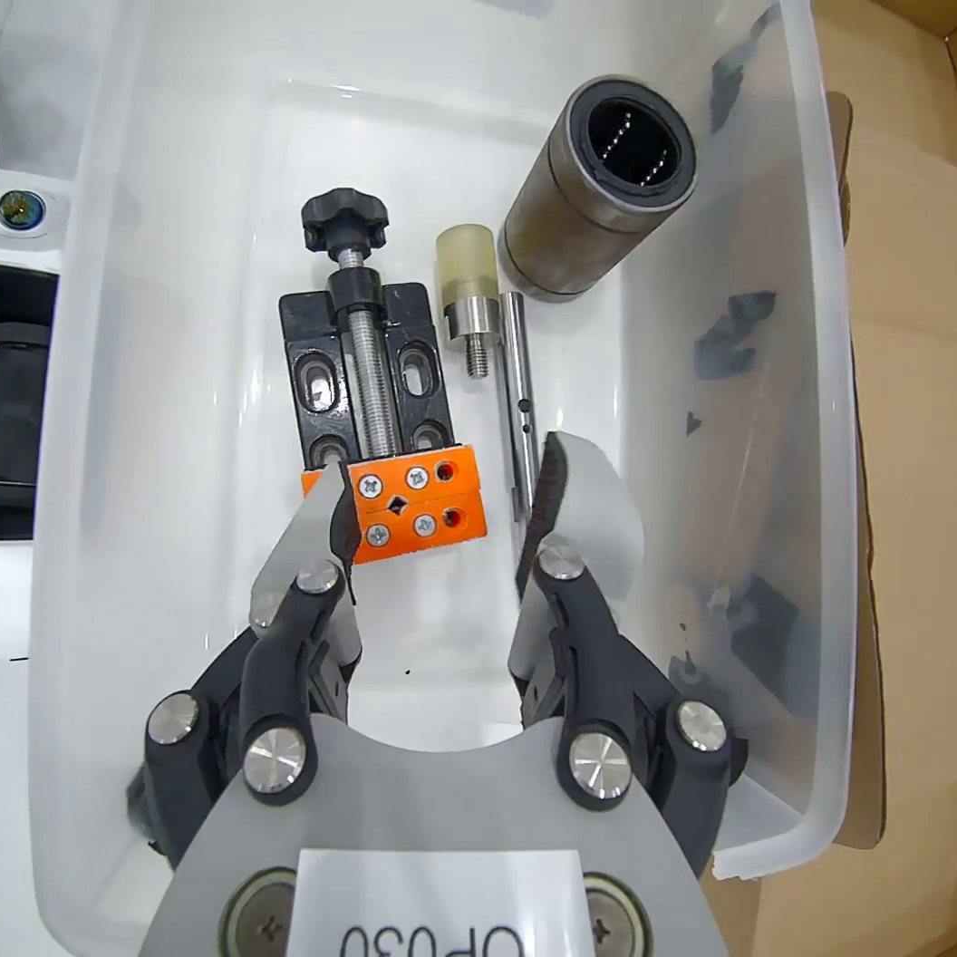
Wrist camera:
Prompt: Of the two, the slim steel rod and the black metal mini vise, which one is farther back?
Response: the slim steel rod

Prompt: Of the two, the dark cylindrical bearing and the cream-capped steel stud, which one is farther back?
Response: the cream-capped steel stud

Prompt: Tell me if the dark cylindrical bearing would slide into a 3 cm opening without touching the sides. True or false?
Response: false

